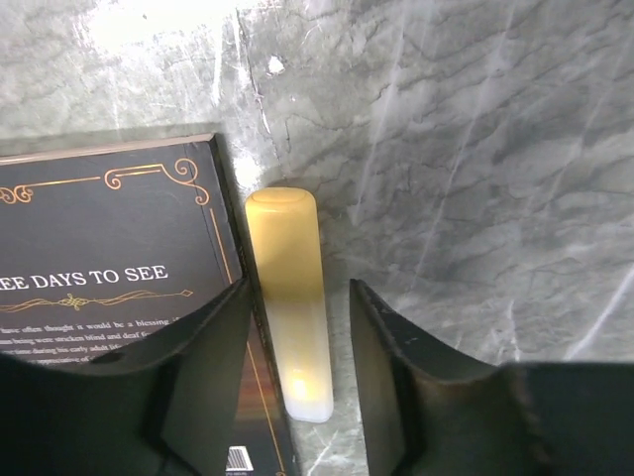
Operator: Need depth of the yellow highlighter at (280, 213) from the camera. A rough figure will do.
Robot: 13 cm
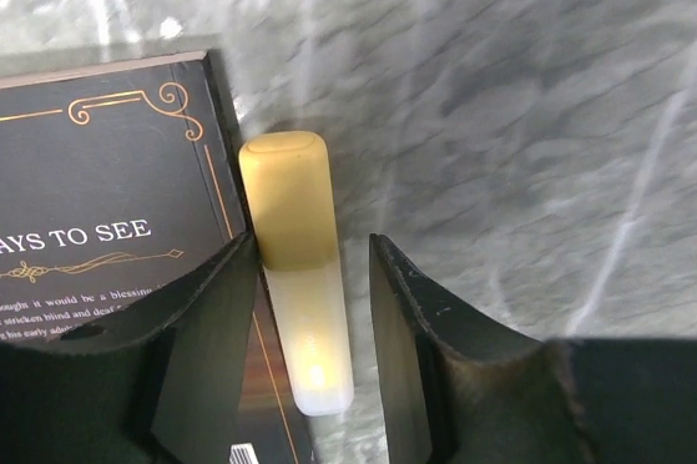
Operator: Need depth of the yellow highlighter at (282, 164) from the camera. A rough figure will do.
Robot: 13 cm
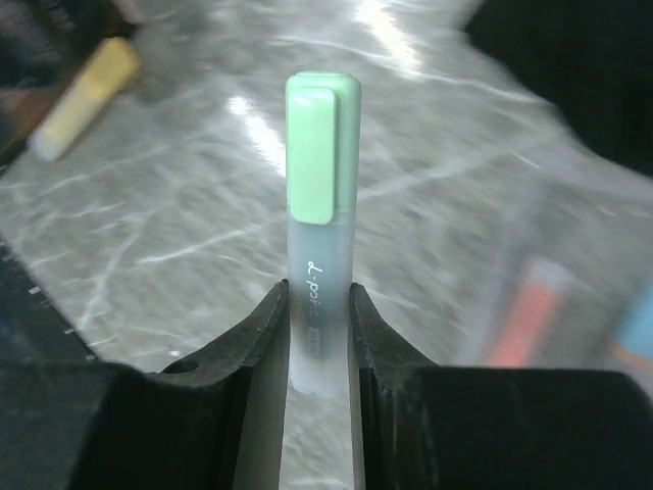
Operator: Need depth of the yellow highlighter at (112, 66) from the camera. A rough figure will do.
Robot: 27 cm
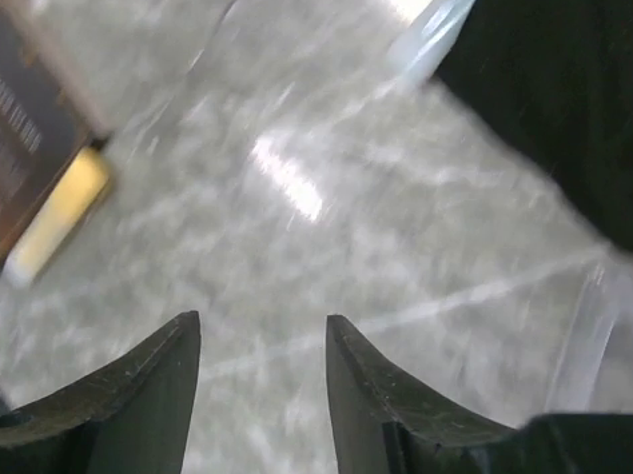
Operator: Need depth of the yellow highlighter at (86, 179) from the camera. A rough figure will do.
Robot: 32 cm
